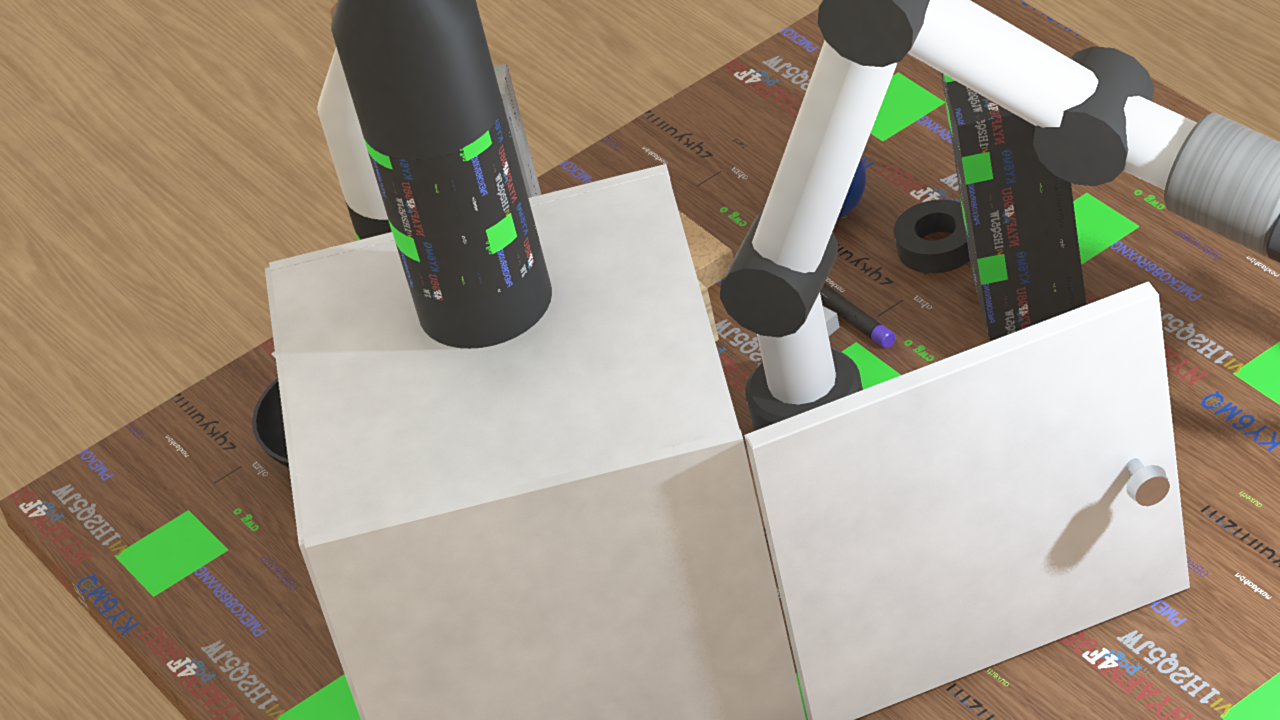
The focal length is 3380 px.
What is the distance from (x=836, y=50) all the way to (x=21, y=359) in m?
1.786

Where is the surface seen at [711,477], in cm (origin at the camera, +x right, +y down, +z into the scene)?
(4.3, 7.1, 204.7)

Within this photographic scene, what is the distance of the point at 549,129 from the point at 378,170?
178.4 cm

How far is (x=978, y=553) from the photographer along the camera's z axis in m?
2.144

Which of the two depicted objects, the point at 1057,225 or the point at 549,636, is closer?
the point at 549,636

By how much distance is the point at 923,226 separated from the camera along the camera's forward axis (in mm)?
2540

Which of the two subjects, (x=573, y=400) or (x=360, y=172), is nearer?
(x=573, y=400)

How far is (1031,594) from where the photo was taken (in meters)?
2.183

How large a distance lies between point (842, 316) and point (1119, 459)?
395mm

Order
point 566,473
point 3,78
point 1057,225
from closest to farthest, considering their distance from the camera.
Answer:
point 566,473 < point 1057,225 < point 3,78

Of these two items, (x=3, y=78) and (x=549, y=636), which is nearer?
(x=549, y=636)

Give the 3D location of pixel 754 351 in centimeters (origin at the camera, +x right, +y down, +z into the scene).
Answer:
(8.4, -0.6, 248.5)

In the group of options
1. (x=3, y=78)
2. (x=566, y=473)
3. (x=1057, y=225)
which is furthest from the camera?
(x=3, y=78)

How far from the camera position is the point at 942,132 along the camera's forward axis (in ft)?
8.642

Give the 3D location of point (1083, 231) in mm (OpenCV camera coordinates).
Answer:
(330, -96, 2517)

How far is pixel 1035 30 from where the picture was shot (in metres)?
2.708

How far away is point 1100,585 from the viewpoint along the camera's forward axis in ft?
7.217

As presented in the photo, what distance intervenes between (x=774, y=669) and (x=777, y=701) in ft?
0.098

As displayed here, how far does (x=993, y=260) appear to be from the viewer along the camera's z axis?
239.6 cm

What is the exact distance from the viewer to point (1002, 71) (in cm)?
215.3

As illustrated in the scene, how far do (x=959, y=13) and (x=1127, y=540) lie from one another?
357 mm

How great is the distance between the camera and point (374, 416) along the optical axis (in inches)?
82.97
